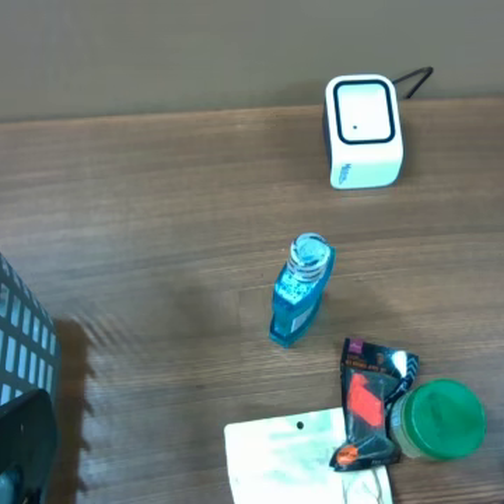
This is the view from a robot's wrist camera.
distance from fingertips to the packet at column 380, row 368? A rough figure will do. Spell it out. forty centimetres
